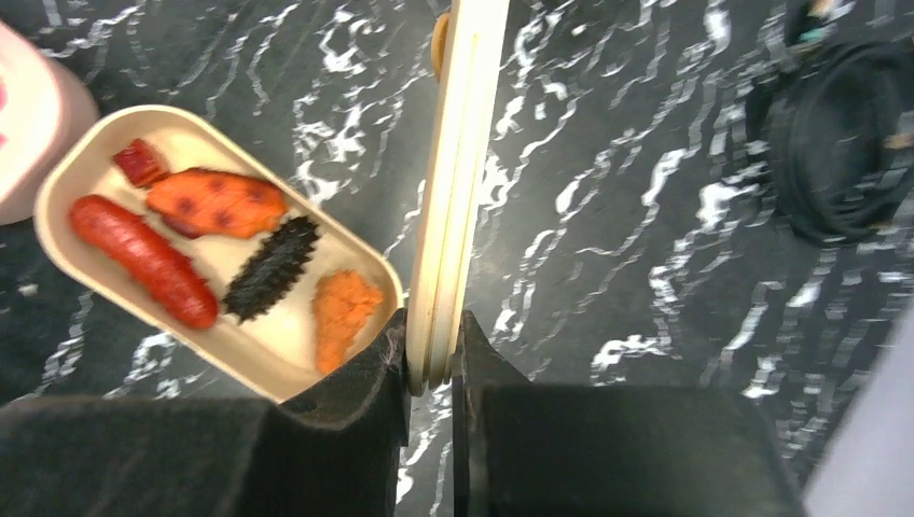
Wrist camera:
width across the red sausage seen at 109,226: 25 mm
lens-to-white inner lid seen at 471,64 distance: 90 mm
